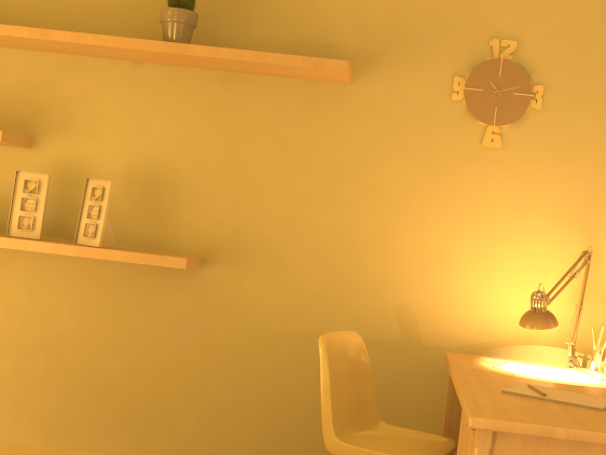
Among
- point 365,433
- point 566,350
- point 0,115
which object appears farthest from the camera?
point 0,115

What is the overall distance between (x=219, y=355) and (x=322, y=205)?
74cm

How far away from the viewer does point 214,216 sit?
3.92 metres

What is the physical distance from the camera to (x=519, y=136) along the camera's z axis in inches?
150

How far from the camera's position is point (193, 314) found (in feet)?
12.9

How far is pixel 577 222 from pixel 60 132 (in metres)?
2.13

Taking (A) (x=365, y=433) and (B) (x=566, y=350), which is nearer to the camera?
(A) (x=365, y=433)

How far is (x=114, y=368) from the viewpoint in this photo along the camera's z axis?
13.0ft

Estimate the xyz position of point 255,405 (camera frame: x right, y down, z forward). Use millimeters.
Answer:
(-195, 727, 3893)

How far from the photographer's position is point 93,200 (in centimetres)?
378

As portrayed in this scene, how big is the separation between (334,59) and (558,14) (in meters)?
0.95

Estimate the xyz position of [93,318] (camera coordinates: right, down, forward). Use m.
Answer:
(-0.86, 0.37, 3.97)

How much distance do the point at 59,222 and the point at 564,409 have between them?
2.27 meters

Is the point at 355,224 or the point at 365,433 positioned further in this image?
the point at 355,224

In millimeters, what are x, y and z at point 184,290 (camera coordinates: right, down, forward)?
(-480, 258, 3929)

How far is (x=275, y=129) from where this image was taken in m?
3.90

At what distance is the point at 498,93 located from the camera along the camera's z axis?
3786mm

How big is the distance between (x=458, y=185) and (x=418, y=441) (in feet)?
3.45

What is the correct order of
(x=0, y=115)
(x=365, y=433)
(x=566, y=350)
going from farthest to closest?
(x=0, y=115), (x=566, y=350), (x=365, y=433)

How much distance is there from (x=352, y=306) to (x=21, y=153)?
58.9 inches

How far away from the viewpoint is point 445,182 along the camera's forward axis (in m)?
3.83

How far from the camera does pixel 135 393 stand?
3.95 m

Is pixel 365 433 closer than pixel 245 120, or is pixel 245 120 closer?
pixel 365 433
